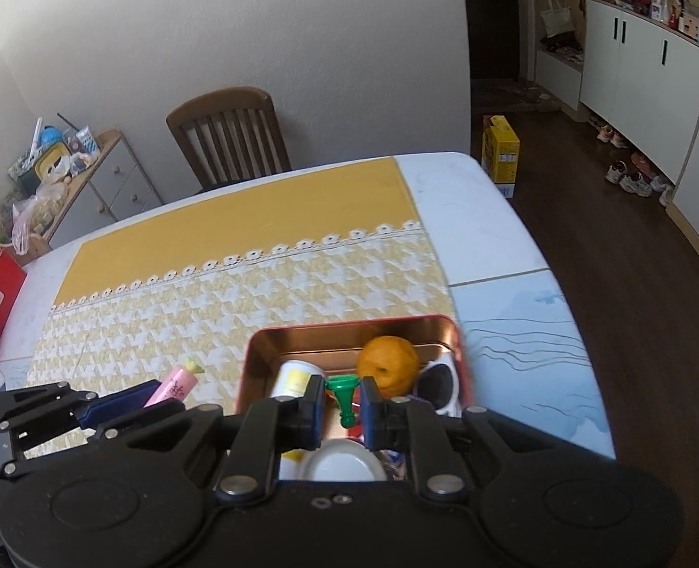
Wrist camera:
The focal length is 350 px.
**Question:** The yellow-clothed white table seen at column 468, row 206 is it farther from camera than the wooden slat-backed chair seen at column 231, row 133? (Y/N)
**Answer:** N.

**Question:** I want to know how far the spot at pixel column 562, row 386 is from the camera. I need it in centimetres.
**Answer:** ~28.3 cm.

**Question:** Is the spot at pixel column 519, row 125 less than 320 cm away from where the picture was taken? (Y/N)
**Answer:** Y.

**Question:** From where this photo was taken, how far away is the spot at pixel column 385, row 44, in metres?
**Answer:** ~0.953 m.

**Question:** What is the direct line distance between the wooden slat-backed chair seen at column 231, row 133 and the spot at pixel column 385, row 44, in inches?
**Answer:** ~23.9 in.

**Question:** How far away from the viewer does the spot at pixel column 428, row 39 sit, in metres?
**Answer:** ~0.943 m.

